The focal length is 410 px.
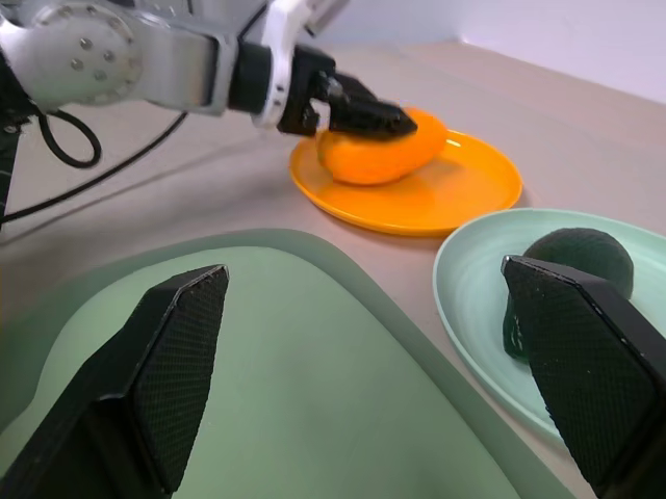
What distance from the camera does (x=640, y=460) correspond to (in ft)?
0.198

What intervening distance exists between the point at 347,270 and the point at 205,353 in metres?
0.191

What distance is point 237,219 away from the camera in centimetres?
32.0

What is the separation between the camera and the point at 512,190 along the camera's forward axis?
0.339 metres

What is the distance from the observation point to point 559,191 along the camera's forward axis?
36.4cm

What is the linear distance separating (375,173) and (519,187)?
119mm

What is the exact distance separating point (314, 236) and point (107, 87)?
0.527 ft

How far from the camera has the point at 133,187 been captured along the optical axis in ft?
1.180

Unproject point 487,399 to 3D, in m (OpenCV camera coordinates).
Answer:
(0.078, 0.074, 0.199)

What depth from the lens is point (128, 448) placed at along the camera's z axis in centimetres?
6.0

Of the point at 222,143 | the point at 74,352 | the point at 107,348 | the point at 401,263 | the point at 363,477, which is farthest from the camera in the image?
the point at 222,143

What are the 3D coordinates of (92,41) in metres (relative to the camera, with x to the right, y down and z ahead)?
(-0.128, -0.113, 0.220)

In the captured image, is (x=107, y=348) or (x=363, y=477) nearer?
(x=107, y=348)

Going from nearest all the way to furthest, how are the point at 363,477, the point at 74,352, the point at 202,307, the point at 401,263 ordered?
the point at 202,307, the point at 363,477, the point at 74,352, the point at 401,263

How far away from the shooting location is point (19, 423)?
7.20 inches

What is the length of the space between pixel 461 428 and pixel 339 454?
0.058 meters

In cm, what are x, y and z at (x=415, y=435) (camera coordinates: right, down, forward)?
(4.0, 8.4, 18.4)

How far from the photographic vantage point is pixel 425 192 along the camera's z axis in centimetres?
35.5

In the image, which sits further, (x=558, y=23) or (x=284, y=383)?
(x=558, y=23)

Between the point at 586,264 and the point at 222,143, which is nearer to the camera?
the point at 586,264

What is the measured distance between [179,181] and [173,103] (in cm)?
11.6

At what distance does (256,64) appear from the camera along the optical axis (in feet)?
0.892

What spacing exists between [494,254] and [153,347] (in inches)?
10.12
